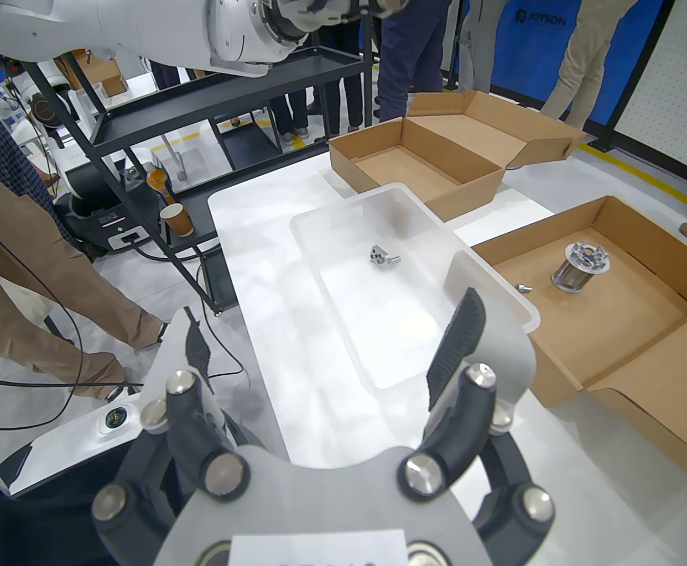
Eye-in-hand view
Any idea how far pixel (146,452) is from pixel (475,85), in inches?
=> 88 inches
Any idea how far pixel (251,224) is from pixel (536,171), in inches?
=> 73 inches
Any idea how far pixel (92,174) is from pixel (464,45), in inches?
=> 88 inches
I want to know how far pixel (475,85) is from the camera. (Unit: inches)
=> 64 inches
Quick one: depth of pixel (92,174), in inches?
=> 50 inches
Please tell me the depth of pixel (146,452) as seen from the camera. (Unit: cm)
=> 7 centimeters
